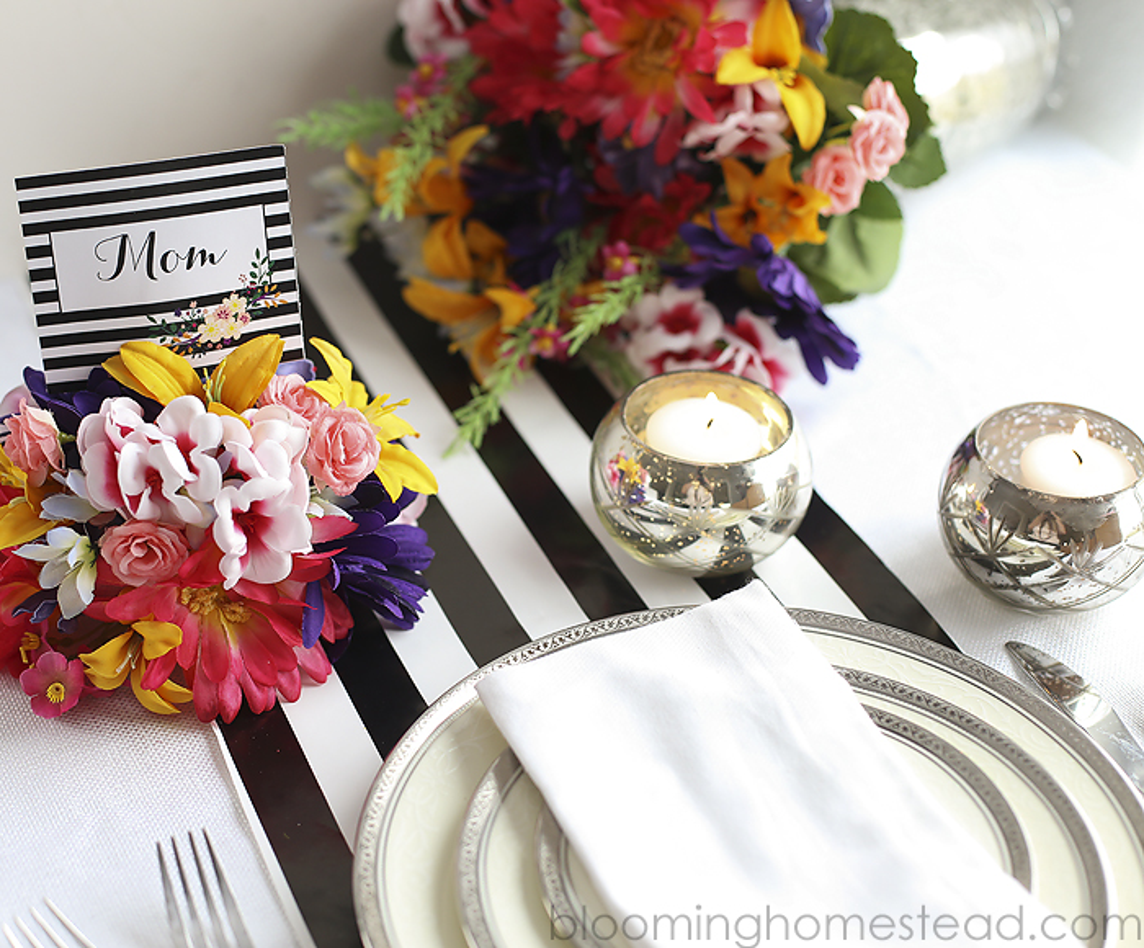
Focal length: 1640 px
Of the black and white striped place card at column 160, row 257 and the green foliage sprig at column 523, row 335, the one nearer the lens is the black and white striped place card.
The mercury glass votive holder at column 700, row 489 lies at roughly 58.9cm from the camera.
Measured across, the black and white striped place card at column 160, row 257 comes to 9.1cm.
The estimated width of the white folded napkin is 10.1cm.
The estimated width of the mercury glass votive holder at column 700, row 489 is 8.1cm.
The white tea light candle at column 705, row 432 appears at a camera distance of 60.4cm.
